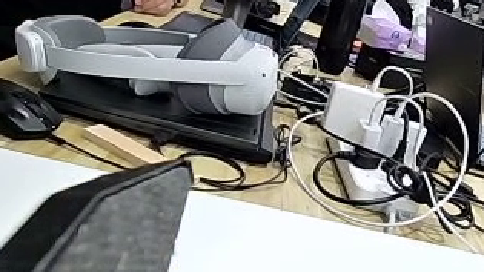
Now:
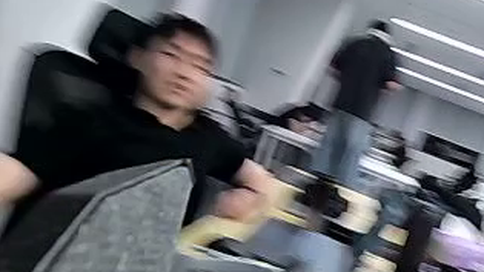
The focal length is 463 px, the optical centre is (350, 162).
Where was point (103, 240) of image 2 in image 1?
on the gripper
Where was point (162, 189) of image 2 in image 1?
on the gripper
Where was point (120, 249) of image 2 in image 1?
on the gripper
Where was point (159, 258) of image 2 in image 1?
on the gripper
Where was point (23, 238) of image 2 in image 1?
on the gripper
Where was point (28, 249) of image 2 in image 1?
on the gripper
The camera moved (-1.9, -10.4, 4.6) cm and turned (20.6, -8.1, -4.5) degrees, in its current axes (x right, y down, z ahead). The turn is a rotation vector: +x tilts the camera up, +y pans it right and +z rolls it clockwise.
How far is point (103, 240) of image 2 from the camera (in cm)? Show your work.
Same point in image 1: it moves with the camera, so can't triangulate
Depth ≈ 6.8 cm
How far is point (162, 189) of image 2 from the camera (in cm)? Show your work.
Same point in image 1: it moves with the camera, so can't triangulate
Depth ≈ 8.6 cm
